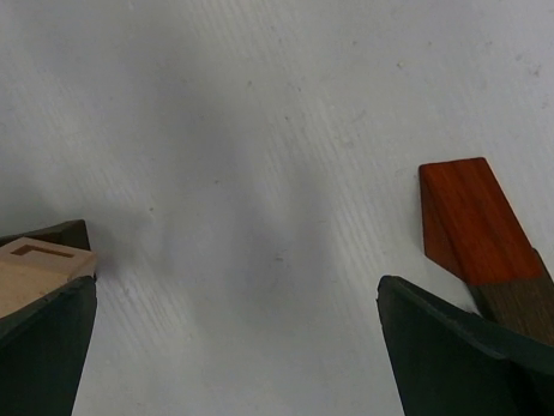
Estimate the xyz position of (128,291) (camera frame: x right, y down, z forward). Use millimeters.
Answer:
(-66, 37, 204)

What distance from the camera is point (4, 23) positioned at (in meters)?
0.18

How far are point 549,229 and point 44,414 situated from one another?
0.21 m

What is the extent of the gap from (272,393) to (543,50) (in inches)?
7.33

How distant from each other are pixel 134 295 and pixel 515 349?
15.9cm

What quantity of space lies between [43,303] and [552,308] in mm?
201

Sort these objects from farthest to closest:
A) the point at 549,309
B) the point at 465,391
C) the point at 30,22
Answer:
the point at 549,309, the point at 30,22, the point at 465,391

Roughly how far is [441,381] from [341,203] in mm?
108

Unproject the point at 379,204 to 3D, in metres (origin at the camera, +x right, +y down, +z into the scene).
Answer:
(0.044, -0.001, 0.206)

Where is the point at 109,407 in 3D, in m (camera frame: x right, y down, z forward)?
(-0.078, 0.093, 0.212)

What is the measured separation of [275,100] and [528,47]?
104mm

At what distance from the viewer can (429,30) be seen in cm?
19.3

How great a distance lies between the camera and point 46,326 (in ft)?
0.35

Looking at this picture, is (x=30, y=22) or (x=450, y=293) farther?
(x=450, y=293)

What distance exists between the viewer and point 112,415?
0.21 m

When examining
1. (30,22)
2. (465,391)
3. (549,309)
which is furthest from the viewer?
(549,309)

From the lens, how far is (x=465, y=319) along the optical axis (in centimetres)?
10.5

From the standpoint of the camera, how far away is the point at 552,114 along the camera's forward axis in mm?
202

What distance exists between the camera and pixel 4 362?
0.283 feet

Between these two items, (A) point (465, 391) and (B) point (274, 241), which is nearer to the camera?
(A) point (465, 391)

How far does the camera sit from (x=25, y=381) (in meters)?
0.10

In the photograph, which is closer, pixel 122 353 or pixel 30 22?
pixel 30 22

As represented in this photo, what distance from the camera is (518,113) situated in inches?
7.93
